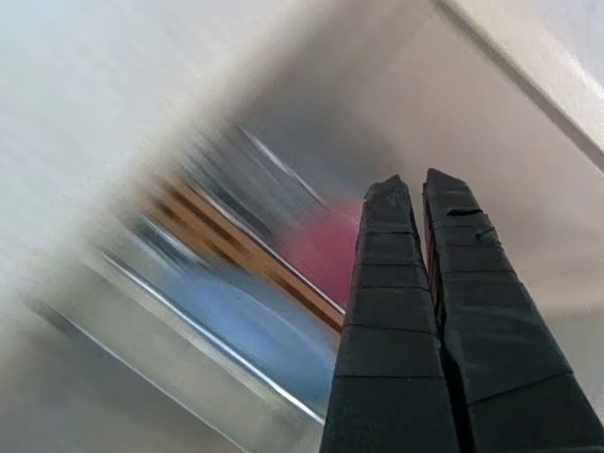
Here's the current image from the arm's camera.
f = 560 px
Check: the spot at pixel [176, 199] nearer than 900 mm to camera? yes
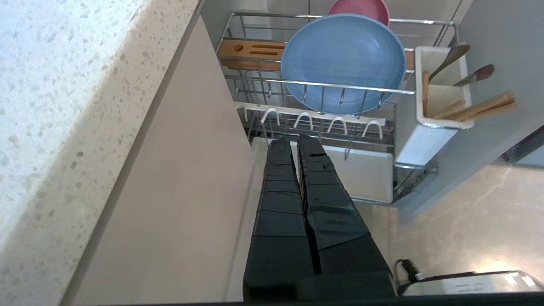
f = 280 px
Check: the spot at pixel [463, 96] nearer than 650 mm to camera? yes
